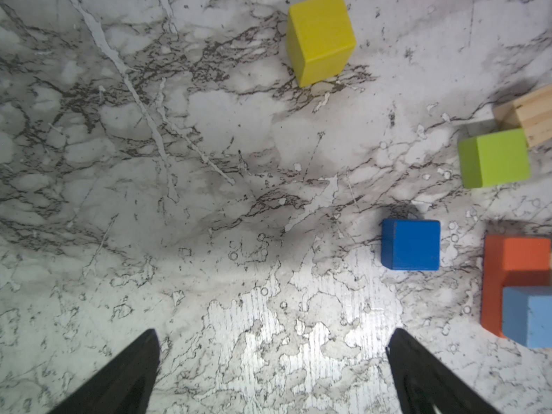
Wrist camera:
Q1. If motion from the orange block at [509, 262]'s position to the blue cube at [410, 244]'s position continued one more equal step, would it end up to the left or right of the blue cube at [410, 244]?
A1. Left.

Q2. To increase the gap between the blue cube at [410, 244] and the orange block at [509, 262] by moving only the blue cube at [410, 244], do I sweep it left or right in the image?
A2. Left.

